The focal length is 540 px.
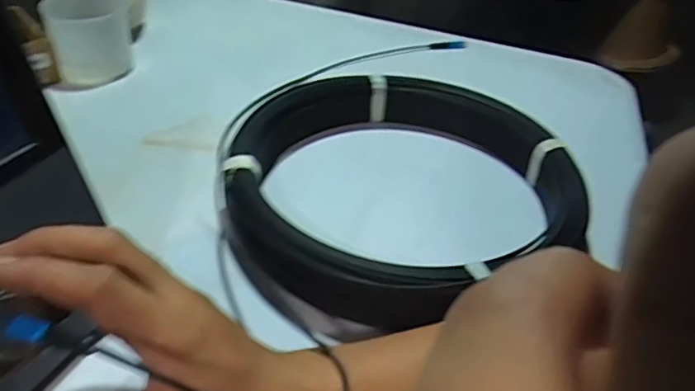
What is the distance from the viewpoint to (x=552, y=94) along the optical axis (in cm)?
73.1

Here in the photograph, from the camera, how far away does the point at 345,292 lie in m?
0.363

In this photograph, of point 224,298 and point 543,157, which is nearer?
point 224,298

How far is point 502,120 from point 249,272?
0.941 feet

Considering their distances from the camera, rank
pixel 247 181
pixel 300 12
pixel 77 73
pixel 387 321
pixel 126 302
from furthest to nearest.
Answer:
pixel 300 12 > pixel 77 73 > pixel 247 181 > pixel 387 321 > pixel 126 302

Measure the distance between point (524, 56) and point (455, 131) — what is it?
25.1 cm

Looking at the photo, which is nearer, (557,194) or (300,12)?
(557,194)

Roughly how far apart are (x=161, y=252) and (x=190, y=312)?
18.8 cm

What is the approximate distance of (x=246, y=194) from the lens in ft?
1.366

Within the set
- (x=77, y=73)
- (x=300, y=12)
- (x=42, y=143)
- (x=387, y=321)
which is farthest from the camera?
(x=300, y=12)

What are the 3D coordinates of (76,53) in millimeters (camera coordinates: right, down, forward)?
(-290, -152, 580)

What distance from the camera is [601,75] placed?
2.277 feet

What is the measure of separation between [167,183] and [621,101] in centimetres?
57.4

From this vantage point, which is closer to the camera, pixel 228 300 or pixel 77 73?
pixel 228 300

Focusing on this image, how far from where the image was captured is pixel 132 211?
1.502ft

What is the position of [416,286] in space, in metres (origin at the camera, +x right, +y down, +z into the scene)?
(0.044, 0.059, 0.350)

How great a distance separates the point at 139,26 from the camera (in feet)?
2.248

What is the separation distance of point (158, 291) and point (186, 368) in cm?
3.8

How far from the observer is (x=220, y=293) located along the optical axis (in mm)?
395

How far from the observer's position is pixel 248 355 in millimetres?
270

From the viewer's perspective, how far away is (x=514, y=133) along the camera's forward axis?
0.526 meters

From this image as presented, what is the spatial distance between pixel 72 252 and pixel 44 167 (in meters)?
0.087

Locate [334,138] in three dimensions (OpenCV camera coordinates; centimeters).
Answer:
(-1.3, -5.8, 55.9)
